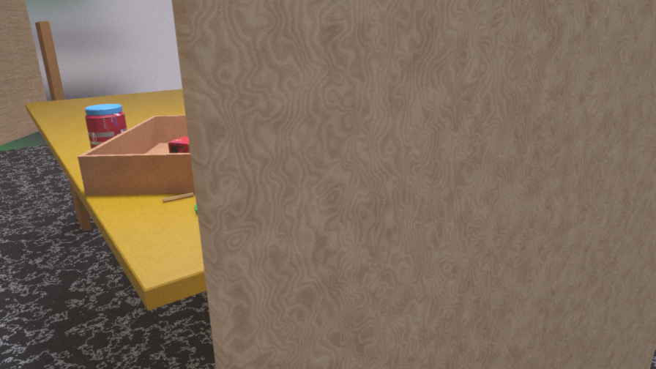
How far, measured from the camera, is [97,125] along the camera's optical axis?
1048 millimetres

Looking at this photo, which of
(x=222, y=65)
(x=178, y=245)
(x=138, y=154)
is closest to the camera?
(x=222, y=65)

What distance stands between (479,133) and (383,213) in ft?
0.39

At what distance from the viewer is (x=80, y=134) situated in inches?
53.47

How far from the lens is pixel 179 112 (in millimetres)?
1685

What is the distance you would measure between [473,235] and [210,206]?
263 mm

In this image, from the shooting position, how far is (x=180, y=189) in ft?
2.80

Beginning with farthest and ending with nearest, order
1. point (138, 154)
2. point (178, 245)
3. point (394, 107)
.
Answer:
1. point (138, 154)
2. point (178, 245)
3. point (394, 107)

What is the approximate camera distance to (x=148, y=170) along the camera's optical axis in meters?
0.84

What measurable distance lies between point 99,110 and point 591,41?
977mm

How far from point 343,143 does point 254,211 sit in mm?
76

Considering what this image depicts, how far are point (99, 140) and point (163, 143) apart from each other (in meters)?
0.18

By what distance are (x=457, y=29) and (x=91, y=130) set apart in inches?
37.86

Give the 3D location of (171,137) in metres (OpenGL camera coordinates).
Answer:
(-0.416, 0.126, -1.218)

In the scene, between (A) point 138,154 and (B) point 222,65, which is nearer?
(B) point 222,65

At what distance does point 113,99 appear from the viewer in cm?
203.9

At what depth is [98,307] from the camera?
6.128 feet

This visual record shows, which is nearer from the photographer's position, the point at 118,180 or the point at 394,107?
the point at 394,107

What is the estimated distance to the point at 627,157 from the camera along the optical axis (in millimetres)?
589

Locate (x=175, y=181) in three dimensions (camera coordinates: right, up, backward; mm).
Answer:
(-283, 6, -847)

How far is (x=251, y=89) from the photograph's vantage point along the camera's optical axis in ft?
0.84

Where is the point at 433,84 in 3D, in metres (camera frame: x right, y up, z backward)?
(0.079, 0.075, -0.343)

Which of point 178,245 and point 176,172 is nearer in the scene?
point 178,245
